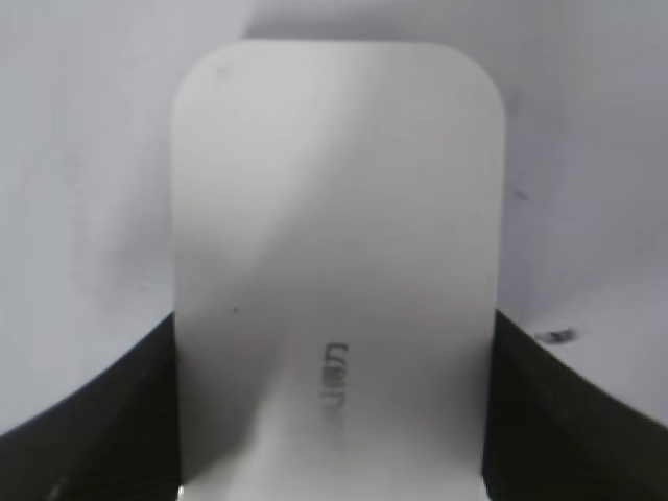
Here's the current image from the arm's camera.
Between pixel 613,484 and pixel 73,23, which is at greater depth? Answer: Pixel 73,23 is more distant.
Distance of pixel 613,484 relative to pixel 73,23? Use meters. Answer: Somewhere around 0.131 meters.
What's the as-the-crow-flies distance from pixel 213,180 to pixel 285,180? Use meters. Answer: Somewhere around 0.014 meters.
please estimate depth for pixel 260,92
Use meters. Answer: 0.095 meters.
